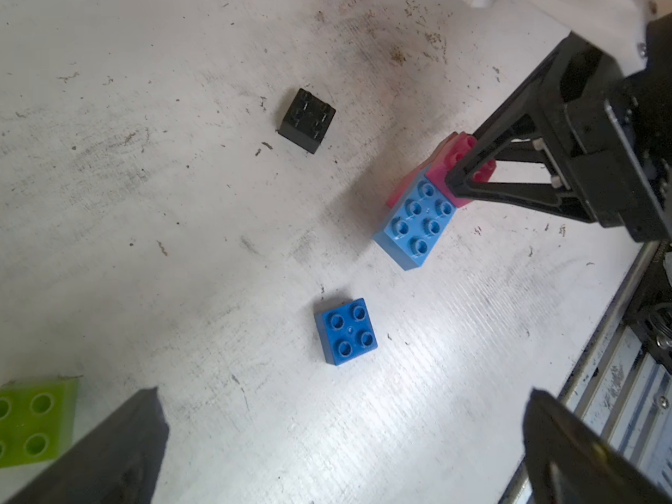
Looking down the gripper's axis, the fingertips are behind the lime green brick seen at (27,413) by 1.9 inches.
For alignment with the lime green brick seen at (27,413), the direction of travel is left.
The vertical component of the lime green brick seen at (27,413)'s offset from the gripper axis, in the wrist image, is 2.8 inches down.
